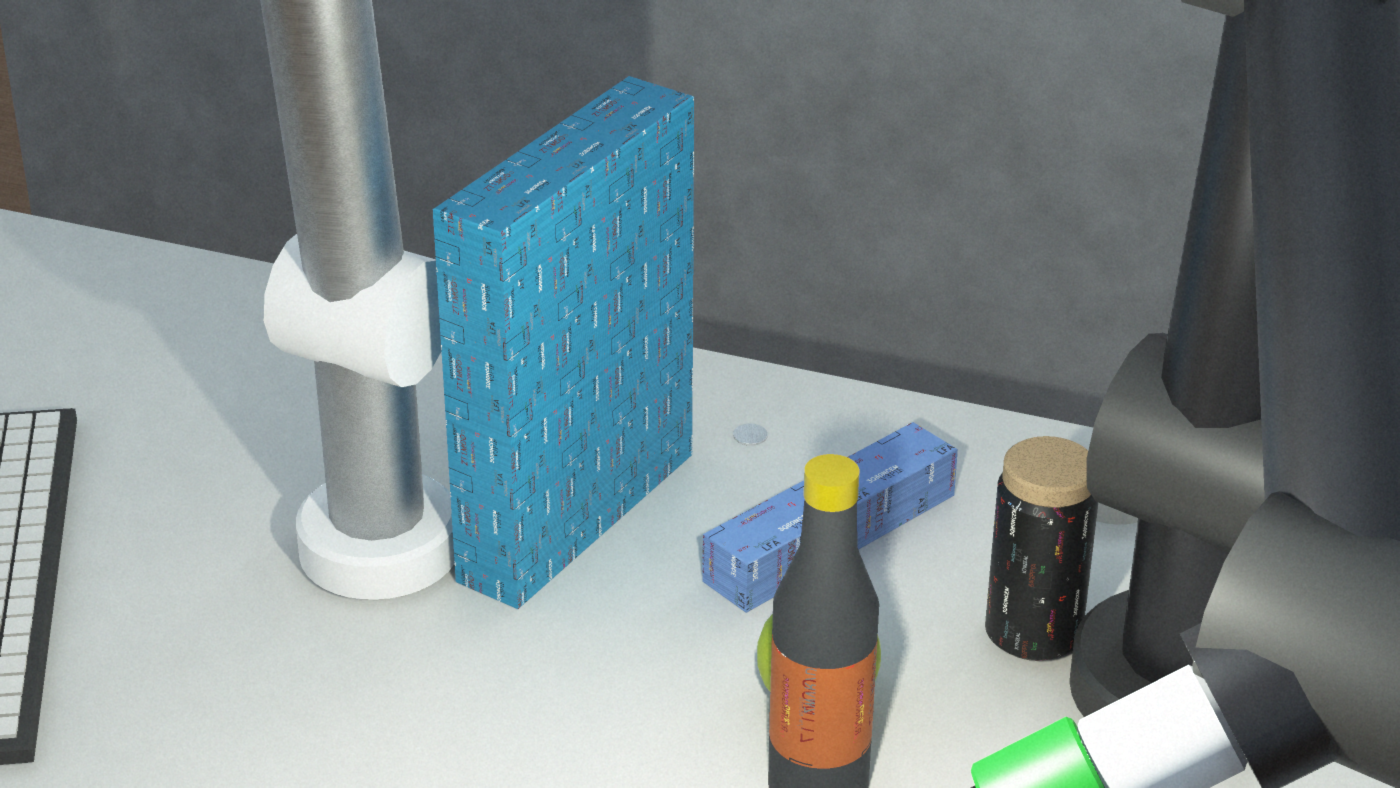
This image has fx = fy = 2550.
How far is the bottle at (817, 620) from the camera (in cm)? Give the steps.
True size ≈ 5.8 cm
Opposite edges: (773, 619), (877, 623)
Apparent size = √((877 − 773)² + (623 − 619)²) = 104 px
Distance from the camera = focal length × true size ÷ apparent size = 2550 × 5.8 ÷ 104 = 142.2 cm
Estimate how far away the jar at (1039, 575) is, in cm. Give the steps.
True size ≈ 14.5 cm
Opposite edges: (1032, 660), (1052, 436)
Apparent size = √((1052 − 1032)² + (660 − 436)²) = 225 px
Distance from the camera = focal length × true size ÷ apparent size = 2550 × 14.5 ÷ 225 = 164.3 cm
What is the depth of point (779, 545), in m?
1.642
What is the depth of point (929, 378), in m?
2.280
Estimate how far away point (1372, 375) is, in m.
1.168
